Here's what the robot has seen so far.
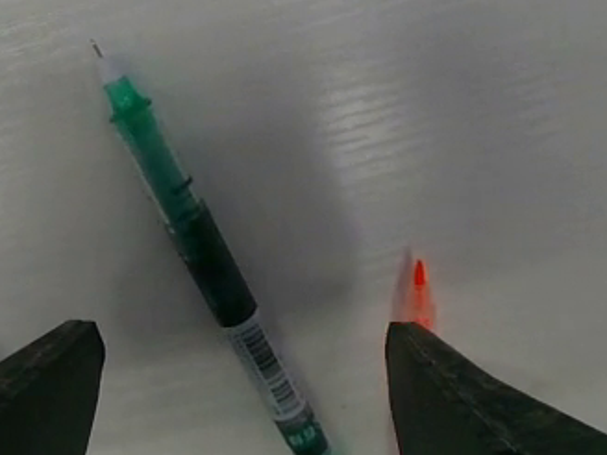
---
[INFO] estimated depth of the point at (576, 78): 15.8cm.
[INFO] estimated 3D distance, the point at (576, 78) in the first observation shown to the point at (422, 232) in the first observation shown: 4.6cm.
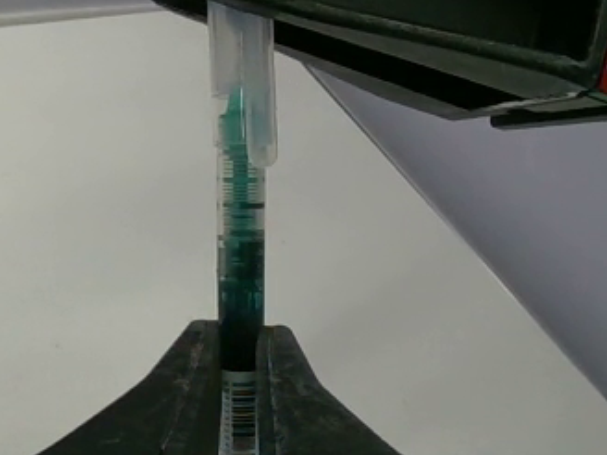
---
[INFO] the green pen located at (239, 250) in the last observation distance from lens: 14.7cm.
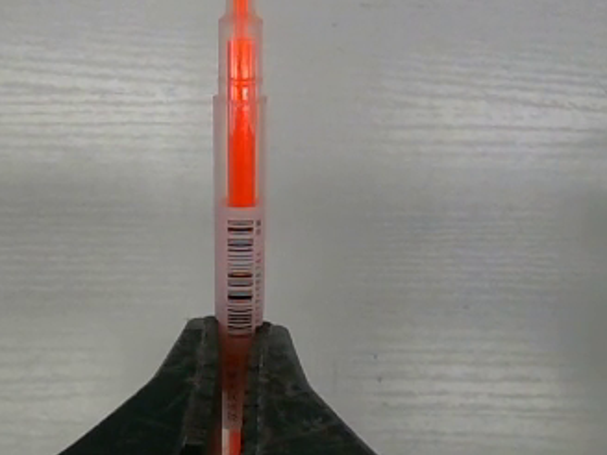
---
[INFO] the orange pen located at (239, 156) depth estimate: 13.9cm.
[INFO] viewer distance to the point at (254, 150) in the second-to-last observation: 14.9cm.
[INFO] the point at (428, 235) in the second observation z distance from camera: 72.2cm.
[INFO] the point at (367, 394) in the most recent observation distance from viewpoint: 25.4cm.
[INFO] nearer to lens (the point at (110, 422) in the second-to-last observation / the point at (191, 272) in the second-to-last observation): The point at (110, 422) in the second-to-last observation.
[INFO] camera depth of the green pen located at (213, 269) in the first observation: 15.5cm.
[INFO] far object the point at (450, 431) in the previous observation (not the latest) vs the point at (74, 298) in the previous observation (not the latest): The point at (450, 431) in the previous observation (not the latest).
